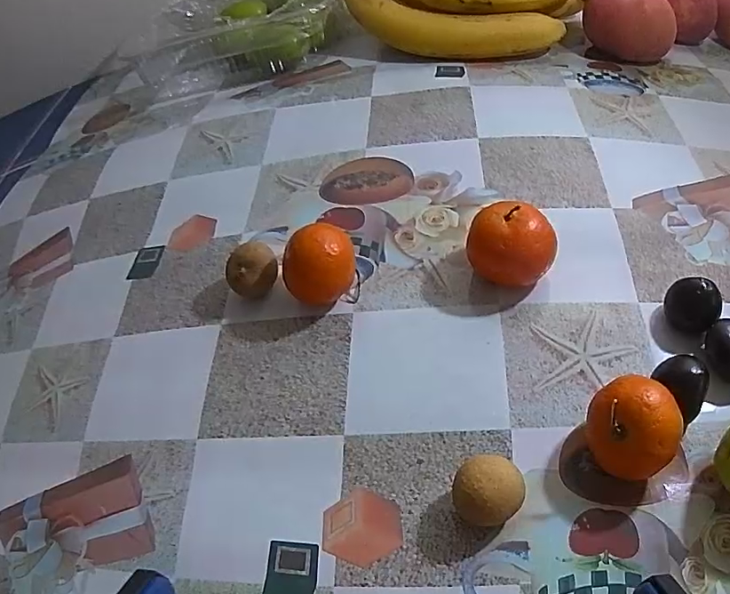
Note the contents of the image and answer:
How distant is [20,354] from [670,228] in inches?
14.74

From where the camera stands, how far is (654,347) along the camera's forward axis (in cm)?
21.5

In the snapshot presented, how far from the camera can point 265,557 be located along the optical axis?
0.613ft

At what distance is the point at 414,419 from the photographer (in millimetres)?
213

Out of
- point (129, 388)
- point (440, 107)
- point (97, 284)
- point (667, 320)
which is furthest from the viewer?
point (440, 107)

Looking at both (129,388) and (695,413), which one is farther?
(129,388)

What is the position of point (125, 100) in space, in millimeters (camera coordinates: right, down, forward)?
(-227, -199, 468)

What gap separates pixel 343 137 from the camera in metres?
0.339

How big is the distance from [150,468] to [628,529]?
0.657ft

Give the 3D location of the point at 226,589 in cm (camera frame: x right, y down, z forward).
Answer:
(-5.5, 10.8, 18.1)

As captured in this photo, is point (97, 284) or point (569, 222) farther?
point (97, 284)

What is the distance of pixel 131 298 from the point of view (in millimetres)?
290

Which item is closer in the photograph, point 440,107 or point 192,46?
point 440,107

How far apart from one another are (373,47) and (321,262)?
10.72 inches

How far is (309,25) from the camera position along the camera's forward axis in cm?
39.3

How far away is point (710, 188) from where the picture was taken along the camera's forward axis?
26.7 cm

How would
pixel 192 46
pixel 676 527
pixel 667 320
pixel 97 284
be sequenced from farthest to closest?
pixel 192 46 > pixel 97 284 > pixel 667 320 > pixel 676 527

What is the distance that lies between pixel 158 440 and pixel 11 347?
0.149 metres

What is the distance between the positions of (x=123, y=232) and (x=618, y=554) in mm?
326

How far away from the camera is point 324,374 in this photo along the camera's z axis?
0.769 ft

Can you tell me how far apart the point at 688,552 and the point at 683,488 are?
2.6 cm

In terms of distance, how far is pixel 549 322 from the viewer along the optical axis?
0.758 ft

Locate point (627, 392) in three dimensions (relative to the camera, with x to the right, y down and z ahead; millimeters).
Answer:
(90, 30, 170)
